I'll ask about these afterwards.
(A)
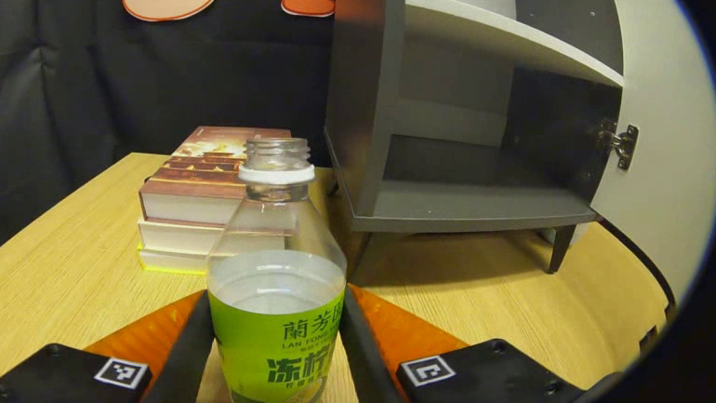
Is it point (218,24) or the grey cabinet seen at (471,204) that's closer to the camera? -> The grey cabinet seen at (471,204)
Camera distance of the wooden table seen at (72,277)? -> Roughly 207 millimeters
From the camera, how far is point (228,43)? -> Roughly 499 millimeters
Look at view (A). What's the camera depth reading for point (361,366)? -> Roughly 96 millimeters
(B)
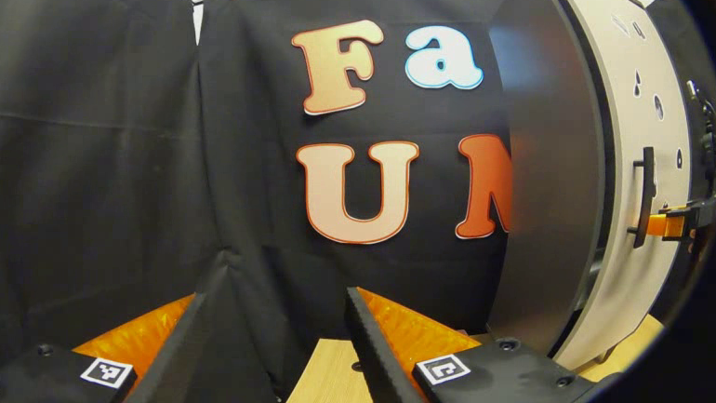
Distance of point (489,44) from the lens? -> Roughly 747 millimeters
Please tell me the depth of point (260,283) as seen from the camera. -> Roughly 911 millimeters
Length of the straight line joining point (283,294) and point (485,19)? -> Roughly 1246 millimeters
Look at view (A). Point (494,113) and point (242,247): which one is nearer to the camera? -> Point (242,247)
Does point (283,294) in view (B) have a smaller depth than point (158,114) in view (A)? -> No
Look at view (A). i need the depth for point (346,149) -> Roughly 296 millimeters
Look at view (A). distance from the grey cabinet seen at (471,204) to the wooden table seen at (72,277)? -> Roughly 440 millimeters
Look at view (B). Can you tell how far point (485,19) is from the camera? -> Roughly 743 millimeters
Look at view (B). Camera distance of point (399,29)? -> Roughly 769 millimeters
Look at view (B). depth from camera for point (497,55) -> Roughly 590 millimeters
